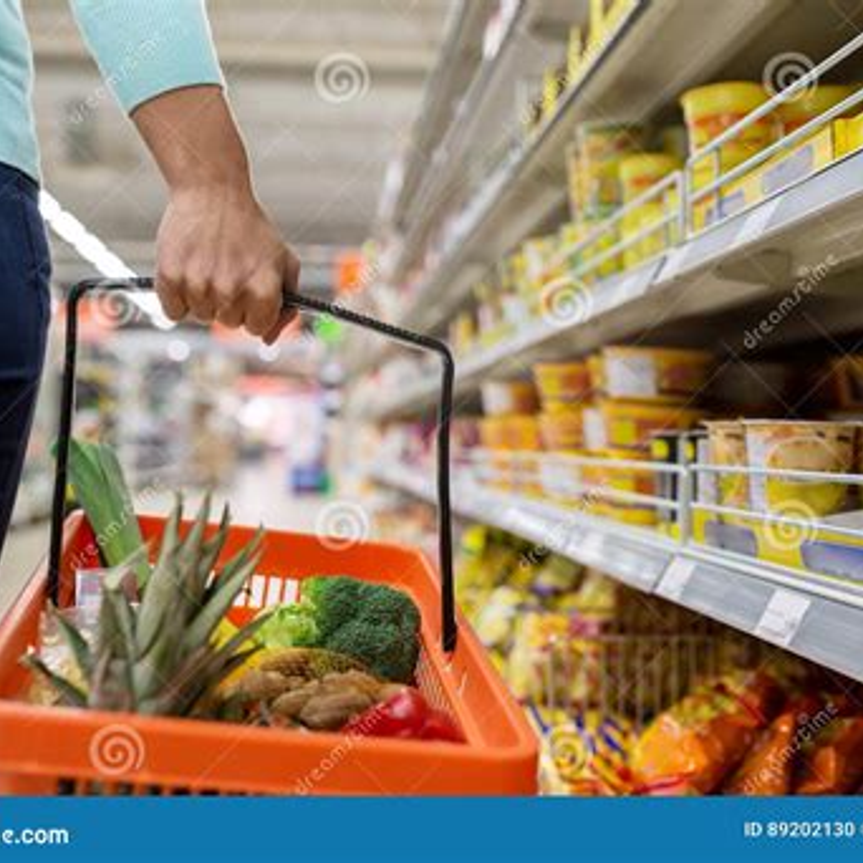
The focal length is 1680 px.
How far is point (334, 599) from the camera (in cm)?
126.8
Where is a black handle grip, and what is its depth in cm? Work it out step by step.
Position in the image: (306, 306)
Opposite edges: (64, 392), (447, 468)
Apparent span = √((447 − 64)² + (468 − 392)²) = 390 px
Actual span ≈ 27.9 cm
Depth = focal length × actual span / apparent span = 1680 × 27.9 / 390 = 120.2 cm
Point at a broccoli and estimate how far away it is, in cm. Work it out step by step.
Position in the image: (349, 624)
Opposite edges: (268, 611), (415, 637)
Apparent span = √((415 − 268)² + (637 − 611)²) = 149 px
Actual span ≈ 11.0 cm
Depth = focal length × actual span / apparent span = 1680 × 11.0 / 149 = 124.0 cm
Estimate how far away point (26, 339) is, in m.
1.272
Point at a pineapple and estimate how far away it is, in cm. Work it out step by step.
Position in the image: (162, 632)
Opposite edges: (87, 707), (261, 531)
Apparent span = √((261 − 87)² + (707 − 531)²) = 247 px
Actual span ≈ 14.9 cm
Depth = focal length × actual span / apparent span = 1680 × 14.9 / 247 = 101.3 cm
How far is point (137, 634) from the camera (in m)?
1.013
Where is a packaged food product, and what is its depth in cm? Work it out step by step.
Position in the image: (705, 733)
Opposite edges: (639, 780), (775, 685)
Apparent span = √((775 − 639)² + (780 − 685)²) = 166 px
Actual span ≈ 17.2 cm
Depth = focal length × actual span / apparent span = 1680 × 17.2 / 166 = 174.1 cm
